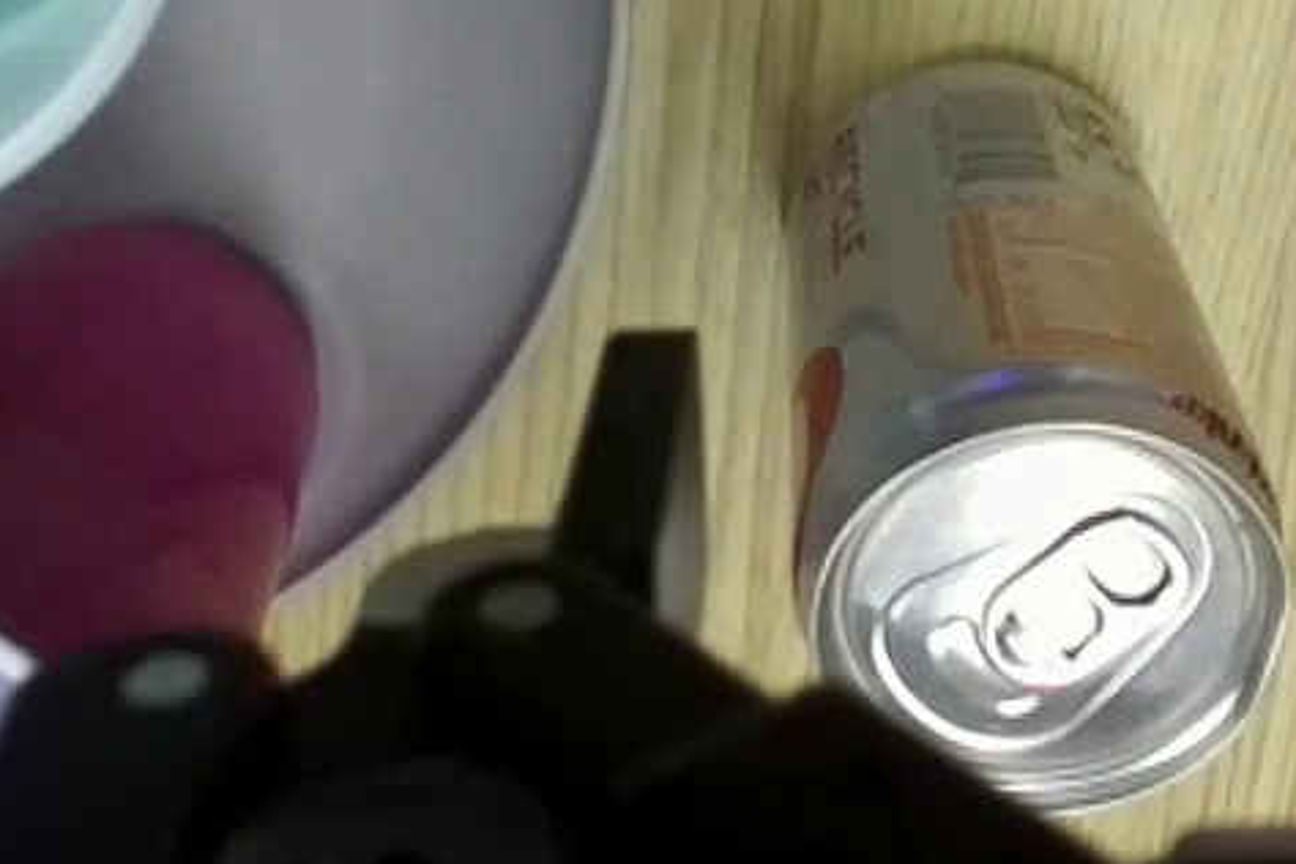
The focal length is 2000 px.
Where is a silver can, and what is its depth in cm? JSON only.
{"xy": [1034, 490], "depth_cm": 21.5}
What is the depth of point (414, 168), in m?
0.305
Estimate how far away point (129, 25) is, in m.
0.167
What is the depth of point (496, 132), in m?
0.302
